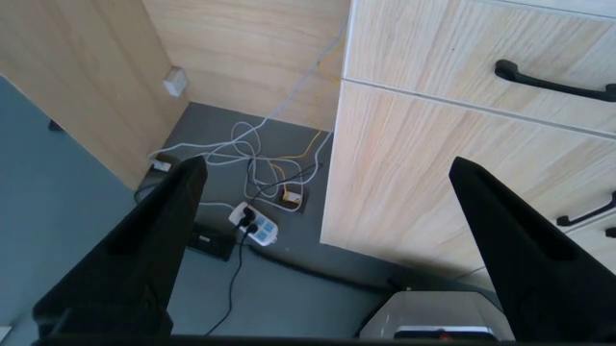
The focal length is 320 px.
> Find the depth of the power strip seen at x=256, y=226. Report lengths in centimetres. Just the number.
104.9
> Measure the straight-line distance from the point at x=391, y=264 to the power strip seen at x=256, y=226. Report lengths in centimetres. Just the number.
44.9
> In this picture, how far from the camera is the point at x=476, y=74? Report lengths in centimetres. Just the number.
35.3
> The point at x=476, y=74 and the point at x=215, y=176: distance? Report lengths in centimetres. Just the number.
95.2
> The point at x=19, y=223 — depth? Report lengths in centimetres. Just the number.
109.9
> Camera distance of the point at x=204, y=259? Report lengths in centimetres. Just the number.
102.6
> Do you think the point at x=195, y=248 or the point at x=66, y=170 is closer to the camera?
point at x=195, y=248
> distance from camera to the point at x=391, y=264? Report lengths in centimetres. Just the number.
102.2
